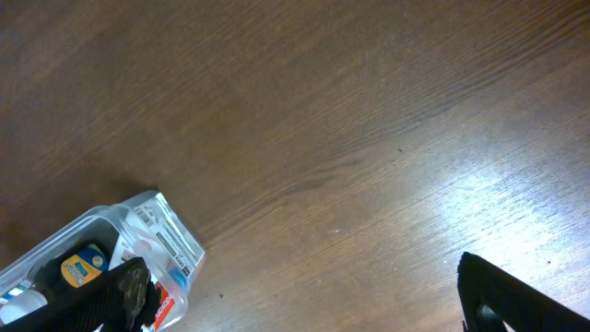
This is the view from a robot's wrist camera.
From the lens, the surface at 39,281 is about 31 centimeters away.
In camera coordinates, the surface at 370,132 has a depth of 33 centimeters.
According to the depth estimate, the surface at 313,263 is 37 centimeters from the camera.
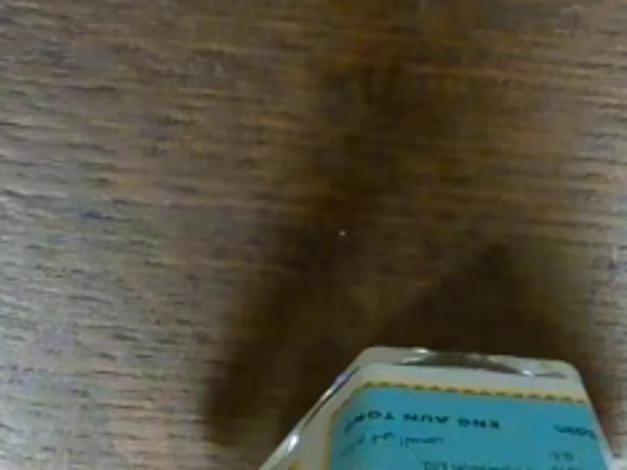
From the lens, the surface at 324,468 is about 8 centimeters away.
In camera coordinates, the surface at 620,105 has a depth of 8 centimeters.
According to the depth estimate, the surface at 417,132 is 8 centimeters from the camera.
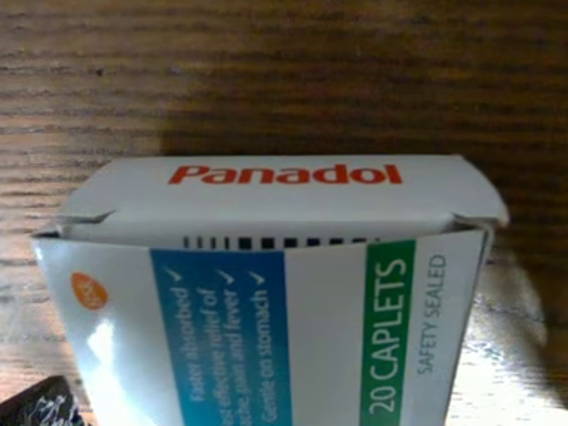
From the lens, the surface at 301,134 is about 7 centimeters away.
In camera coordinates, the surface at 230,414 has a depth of 6 centimeters.
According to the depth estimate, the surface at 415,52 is 7 centimeters from the camera.
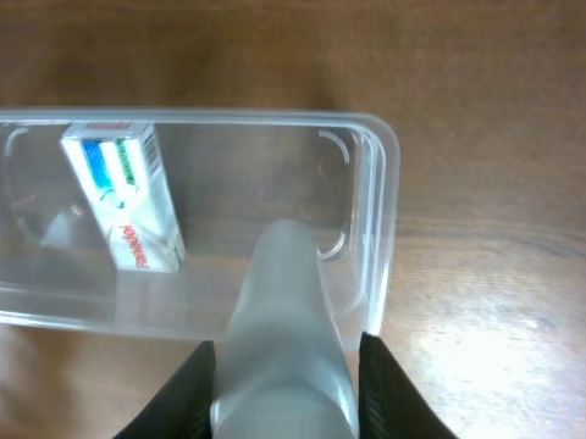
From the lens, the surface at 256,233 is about 32 centimeters away.
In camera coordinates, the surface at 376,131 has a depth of 29 centimeters.
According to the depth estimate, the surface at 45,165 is 32 centimeters from the camera.
